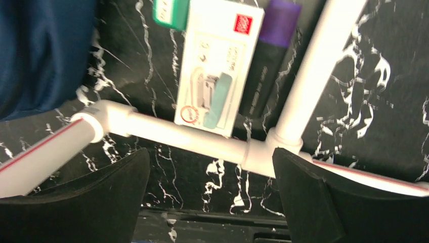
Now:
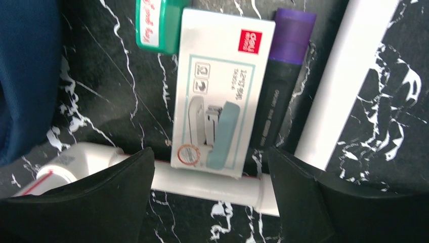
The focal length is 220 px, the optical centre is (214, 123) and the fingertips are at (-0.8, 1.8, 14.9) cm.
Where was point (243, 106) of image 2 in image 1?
[235, 77]
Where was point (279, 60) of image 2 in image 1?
[268, 42]
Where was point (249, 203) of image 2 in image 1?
[236, 161]
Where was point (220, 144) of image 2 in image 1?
[214, 108]
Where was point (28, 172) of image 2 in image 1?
[60, 122]
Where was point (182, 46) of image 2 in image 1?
[189, 24]
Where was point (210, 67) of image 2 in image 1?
[210, 43]
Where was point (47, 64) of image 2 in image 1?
[84, 32]
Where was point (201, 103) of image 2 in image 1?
[201, 72]
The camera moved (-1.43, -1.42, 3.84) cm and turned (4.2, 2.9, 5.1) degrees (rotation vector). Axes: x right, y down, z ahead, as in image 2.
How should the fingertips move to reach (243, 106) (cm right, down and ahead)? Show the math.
In image 1: (235, 77)
Lens distortion: small
Without the rotation = (235, 77) rotated by (-4.2, -2.9, -5.1) degrees = (220, 93)
Parallax in x = 220 − 243 = -23 px
Pixels from centre = 220 − 214 = 6 px
Depth = (focal length × move right − pixels from centre × move ahead) / parallax = (220 × (-1.43) − 6 × 3.84) / (-23) = (-314.6 − 23.04) / (-23) = -337.64 / (-23) = 14.7 cm
Right of the camera = (x − centre x) × depth / focal length = (243 − 214) × 14.7 / 220 = 1.9 cm
Down from the camera = (y − centre y) × depth / focal length = (106 − 123) × 14.7 / 220 = -1.1 cm
From the fingertips = (right, down, depth) − fingertips = (1.9, -1.1, 14.7) − (-0.8, 1.8, 14.9) = (2.7, -2.9, -0.2) cm
Between the fingers? no
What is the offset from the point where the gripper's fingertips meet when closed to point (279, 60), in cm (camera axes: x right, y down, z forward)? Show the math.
In image 1: (268, 42)
Lens distortion: small
Without the rotation = (268, 42) rotated by (-4.2, -2.9, -5.1) degrees = (249, 57)
Parallax in x = 249 − 279 = -30 px
Pixels from centre = 249 − 214 = 35 px
Depth = (focal length × move right − pixels from centre × move ahead) / parallax = (220 × (-1.43) − 35 × 3.84) / (-30) = (-314.6 − 134.4) / (-30) = -449 / (-30) = 15.0 cm
Right of the camera = (x − centre x) × depth / focal length = (279 − 214) × 15.0 / 220 = 4.4 cm
Down from the camera = (y − centre y) × depth / focal length = (60 − 123) × 15.0 / 220 = -4.3 cm
From the fingertips = (right, down, depth) − fingertips = (4.4, -4.3, 15.0) − (-0.8, 1.8, 14.9) = (5.2, -6.1, 0.1) cm
Between the fingers? no
